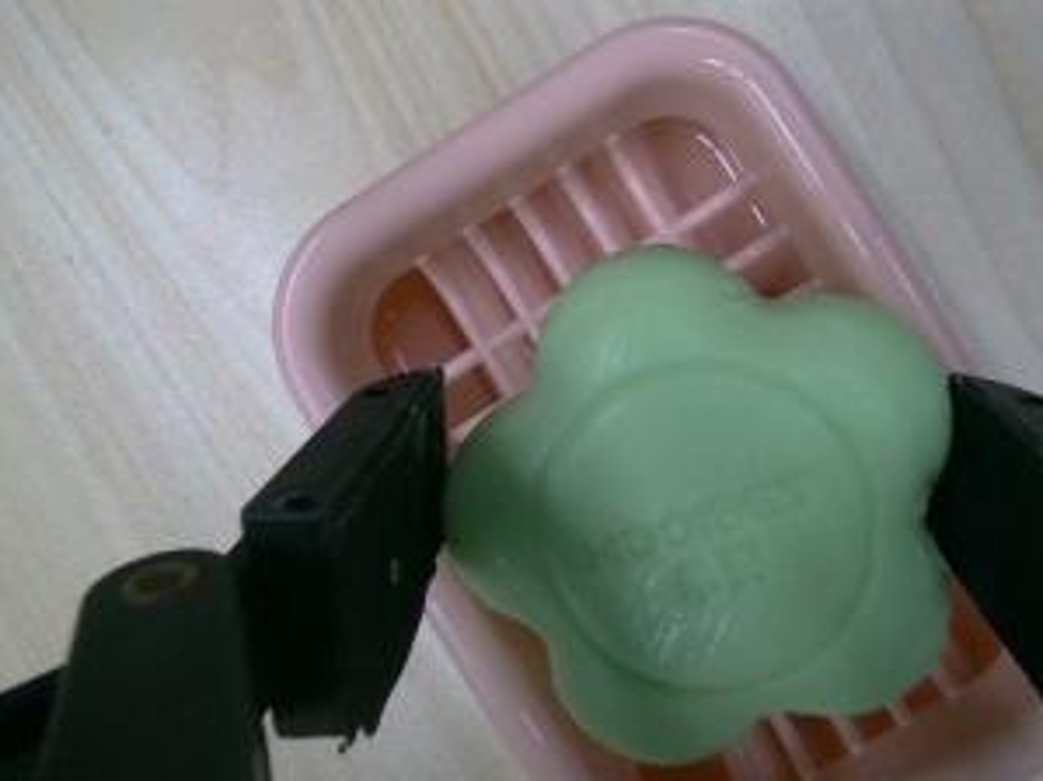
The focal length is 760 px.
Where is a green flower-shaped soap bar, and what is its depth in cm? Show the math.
Position in the image: (685, 493)
Opposite edges: (448, 505), (922, 505)
Apparent size = 922 - 448 = 474 px
Actual size ≈ 4.9 cm
Distance from the camera = focal length * actual size / apparent size = 760 * 4.9 / 474 = 7.9 cm
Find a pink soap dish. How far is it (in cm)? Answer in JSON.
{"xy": [661, 144], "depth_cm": 12.0}
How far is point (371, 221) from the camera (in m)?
0.108
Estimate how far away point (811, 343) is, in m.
0.075
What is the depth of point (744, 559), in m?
0.075
